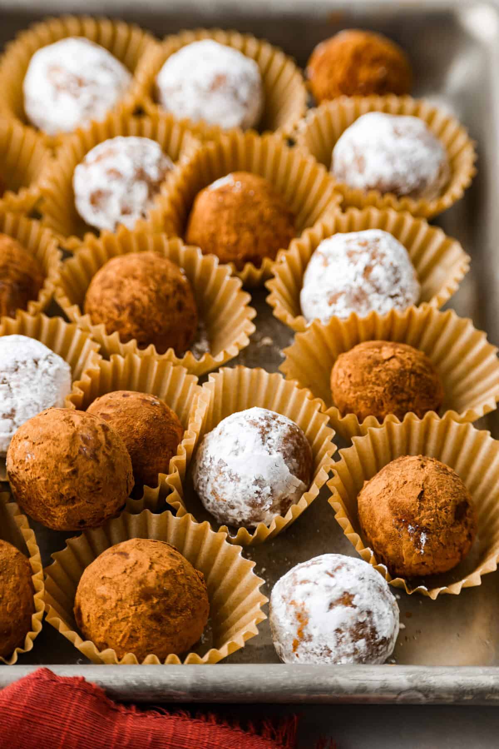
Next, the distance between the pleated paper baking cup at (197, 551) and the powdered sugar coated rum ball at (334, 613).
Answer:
3.9 centimeters
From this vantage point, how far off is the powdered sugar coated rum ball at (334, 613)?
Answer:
26.4 centimeters
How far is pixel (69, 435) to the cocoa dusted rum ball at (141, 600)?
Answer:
3.9 centimeters
